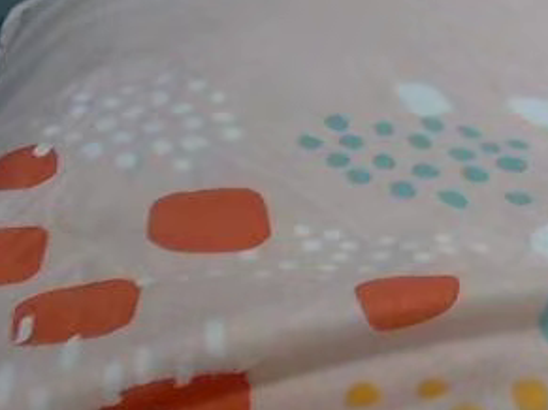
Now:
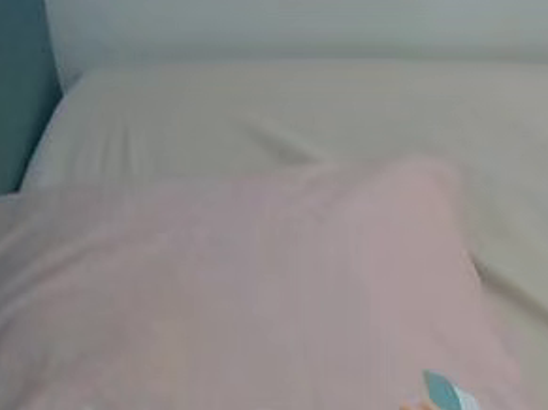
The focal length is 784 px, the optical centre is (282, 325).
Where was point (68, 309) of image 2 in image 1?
[141, 16]
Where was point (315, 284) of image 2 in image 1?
[462, 3]
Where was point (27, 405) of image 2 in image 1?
[81, 78]
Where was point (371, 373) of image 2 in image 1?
out of view
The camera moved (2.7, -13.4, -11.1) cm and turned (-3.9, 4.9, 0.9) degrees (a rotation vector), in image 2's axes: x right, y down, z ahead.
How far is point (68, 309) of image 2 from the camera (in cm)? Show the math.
In image 1: (141, 16)
Lens distortion: small
With the camera's turn undone = (141, 16) rotated by (3.9, -4.9, -0.9) degrees = (60, -52)
Disparity in y = -52 − 309 = -361 px
Pixels from centre = -52 − 325 = -377 px
Depth = (focal length × move down − pixels from centre × move ahead) ÷ disparity = (784 × (-13.4) − (-377) × (-11.1)) ÷ (-361) = (-10505.6 − 4184.7) ÷ (-361) = -14690.3 ÷ (-361) = 40.7 cm
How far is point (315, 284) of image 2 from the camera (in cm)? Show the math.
In image 1: (462, 3)
Lens distortion: small
With the camera's turn undone = (462, 3) rotated by (3.9, -4.9, -0.9) degrees = (391, -58)
Disparity in y = -58 − 284 = -342 px
Pixels from centre = -58 − 325 = -383 px
Depth = (focal length × move down − pixels from centre × move ahead) ÷ disparity = (784 × (-13.4) − (-383) × (-11.1)) ÷ (-342) = (-10505.6 − 4251.3) ÷ (-342) = -14756.9 ÷ (-342) = 43.1 cm
